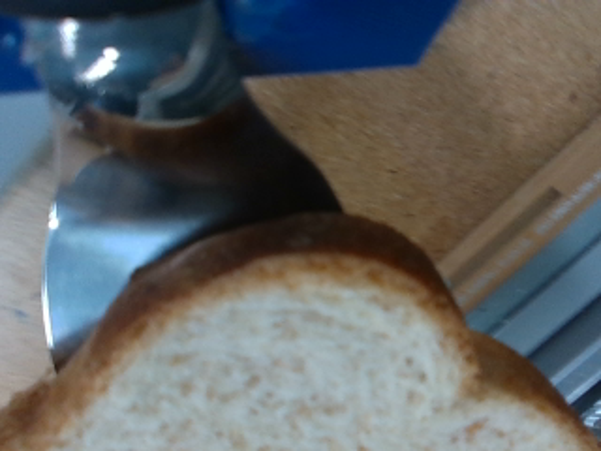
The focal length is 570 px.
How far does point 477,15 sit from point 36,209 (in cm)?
18.3

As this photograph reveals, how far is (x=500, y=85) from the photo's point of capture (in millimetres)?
222

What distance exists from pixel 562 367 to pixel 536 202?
0.250 ft

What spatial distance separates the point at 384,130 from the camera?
225 mm

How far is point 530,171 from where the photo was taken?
23.7 cm

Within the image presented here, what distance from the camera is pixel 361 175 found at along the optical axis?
0.232m

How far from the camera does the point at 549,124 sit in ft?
0.754

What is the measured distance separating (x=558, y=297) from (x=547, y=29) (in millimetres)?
103

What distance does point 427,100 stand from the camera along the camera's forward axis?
222mm

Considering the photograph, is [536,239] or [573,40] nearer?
[536,239]

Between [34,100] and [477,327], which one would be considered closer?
[477,327]

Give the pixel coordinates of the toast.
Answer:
(301,357)

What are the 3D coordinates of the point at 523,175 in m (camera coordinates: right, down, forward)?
(0.088, -0.019, 0.237)

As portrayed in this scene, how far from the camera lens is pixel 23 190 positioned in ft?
0.733

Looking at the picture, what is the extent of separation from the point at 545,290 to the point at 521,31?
9.9 centimetres

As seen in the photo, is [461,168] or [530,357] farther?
[461,168]

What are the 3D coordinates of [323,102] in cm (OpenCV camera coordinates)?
(0.6, -4.6, 21.9)

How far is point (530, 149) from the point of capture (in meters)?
0.233
